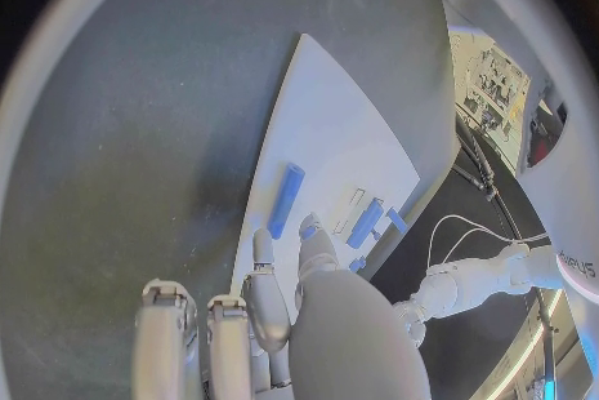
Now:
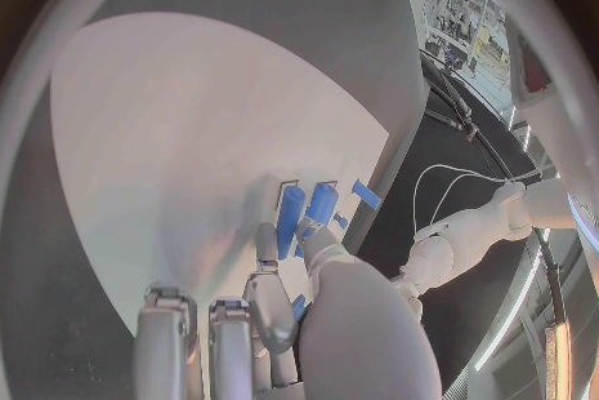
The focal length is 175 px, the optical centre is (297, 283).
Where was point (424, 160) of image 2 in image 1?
[445, 209]
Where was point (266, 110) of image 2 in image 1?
[362, 142]
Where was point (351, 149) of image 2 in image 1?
[393, 181]
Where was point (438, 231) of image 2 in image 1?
[447, 270]
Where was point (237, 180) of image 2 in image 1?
[338, 174]
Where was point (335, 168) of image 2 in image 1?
[381, 192]
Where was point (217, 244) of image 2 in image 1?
[312, 209]
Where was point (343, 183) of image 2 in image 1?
[383, 205]
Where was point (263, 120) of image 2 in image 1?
[359, 147]
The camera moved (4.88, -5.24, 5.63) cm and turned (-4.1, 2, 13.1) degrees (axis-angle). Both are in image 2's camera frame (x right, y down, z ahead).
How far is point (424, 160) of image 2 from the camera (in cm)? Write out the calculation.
Same point in image 1: (445, 209)
Lens distortion: too large to triangulate
Estimated depth ≈ 50.9 cm
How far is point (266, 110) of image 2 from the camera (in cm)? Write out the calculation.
Same point in image 1: (362, 142)
Lens distortion: too large to triangulate
Estimated depth ≈ 8.0 cm
